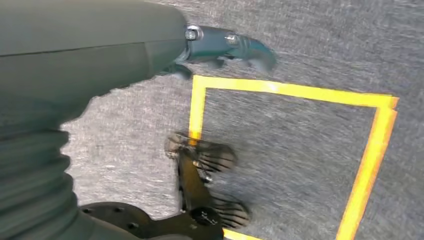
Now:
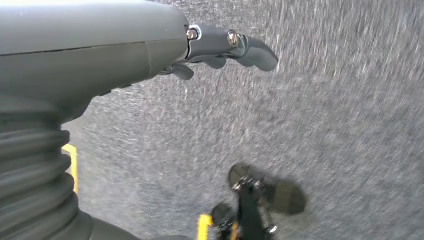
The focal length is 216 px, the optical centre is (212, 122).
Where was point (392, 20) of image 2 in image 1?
out of view
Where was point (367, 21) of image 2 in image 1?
out of view
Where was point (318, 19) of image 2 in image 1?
out of view
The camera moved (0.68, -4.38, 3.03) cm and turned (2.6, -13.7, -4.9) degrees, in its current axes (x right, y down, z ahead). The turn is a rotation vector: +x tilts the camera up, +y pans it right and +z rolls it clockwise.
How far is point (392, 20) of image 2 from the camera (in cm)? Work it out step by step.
In image 1: out of view, so can't triangulate
Estimated depth ≈ 37.8 cm
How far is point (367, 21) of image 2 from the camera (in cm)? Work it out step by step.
In image 1: out of view, so can't triangulate
Estimated depth ≈ 39.3 cm
